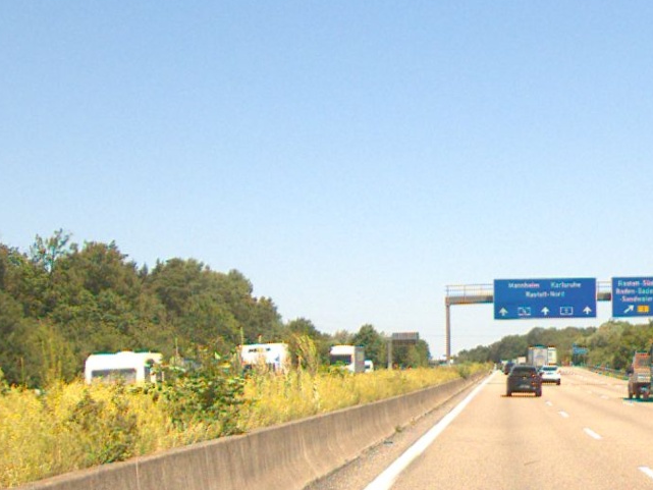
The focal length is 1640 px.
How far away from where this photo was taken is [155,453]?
44.1 feet

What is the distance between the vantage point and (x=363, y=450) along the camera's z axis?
29.2 metres

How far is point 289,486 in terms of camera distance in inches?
773

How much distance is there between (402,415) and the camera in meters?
44.6
